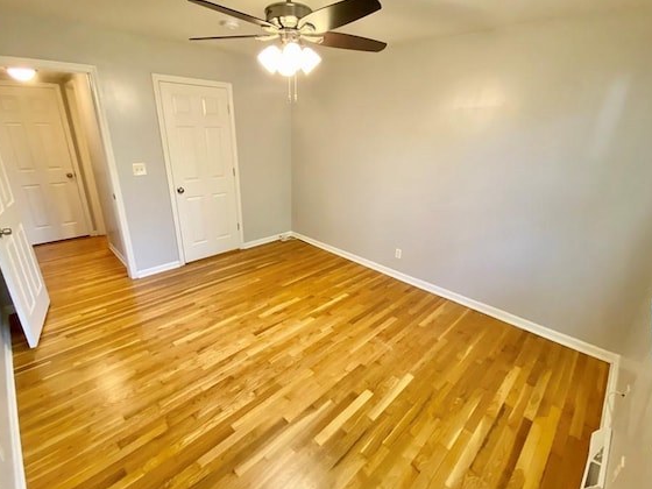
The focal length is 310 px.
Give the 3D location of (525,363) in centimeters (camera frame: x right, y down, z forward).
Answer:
(148, 89, 239)

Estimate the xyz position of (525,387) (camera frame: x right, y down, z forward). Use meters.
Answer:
(1.35, 0.96, 2.17)

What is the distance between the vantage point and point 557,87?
2.26 meters

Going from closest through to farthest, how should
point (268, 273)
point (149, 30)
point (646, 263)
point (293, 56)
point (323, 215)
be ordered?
point (293, 56), point (646, 263), point (149, 30), point (268, 273), point (323, 215)

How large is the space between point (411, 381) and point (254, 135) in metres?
3.29

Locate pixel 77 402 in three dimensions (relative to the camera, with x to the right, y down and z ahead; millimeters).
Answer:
(-1522, 963, 1898)

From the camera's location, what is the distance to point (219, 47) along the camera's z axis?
10.6 feet

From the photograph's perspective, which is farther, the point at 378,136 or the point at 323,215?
the point at 323,215

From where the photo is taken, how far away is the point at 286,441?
5.69ft

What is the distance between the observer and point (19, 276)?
2.24m

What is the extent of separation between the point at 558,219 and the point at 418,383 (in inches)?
64.7

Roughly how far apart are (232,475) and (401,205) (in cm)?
271

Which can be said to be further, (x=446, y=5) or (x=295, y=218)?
(x=295, y=218)

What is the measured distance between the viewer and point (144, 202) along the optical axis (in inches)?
129

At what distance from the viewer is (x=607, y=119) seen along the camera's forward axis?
2.13 meters

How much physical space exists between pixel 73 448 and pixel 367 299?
2374 millimetres

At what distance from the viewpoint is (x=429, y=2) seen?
1.95 m

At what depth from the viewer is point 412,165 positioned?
317cm

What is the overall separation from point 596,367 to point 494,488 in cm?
146

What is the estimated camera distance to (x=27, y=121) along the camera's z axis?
12.8ft

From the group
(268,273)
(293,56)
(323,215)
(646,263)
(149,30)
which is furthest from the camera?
(323,215)

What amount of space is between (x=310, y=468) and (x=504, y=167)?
2.56 m

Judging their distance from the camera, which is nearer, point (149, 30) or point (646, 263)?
point (646, 263)
